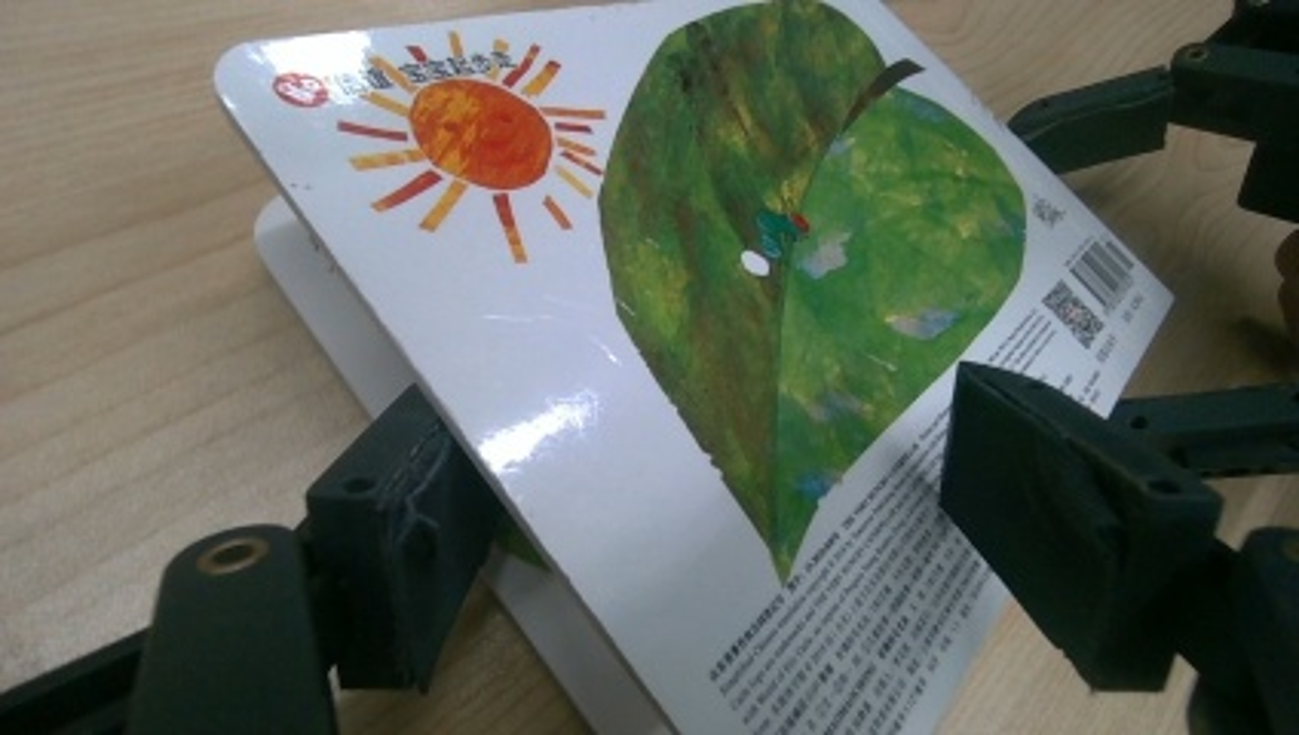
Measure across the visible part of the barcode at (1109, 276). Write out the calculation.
Actual span ≈ 1.5 cm
Endpoints: (1084, 251), (1125, 292)
Span in the image = sqrt((1125 - 1084)^2 + (292 - 251)^2) = 58 px
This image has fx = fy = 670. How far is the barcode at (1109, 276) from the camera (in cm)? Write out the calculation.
Depth = focal length * actual span / span in the image = 670 * 1.5 / 58 = 17.3 cm
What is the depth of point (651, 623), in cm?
7.3
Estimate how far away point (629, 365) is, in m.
0.09
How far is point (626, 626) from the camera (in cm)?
7.1
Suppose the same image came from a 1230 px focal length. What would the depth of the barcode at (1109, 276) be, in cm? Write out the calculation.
Depth = focal length * actual span / span in the image = 1230 * 1.5 / 58 = 31.8 cm
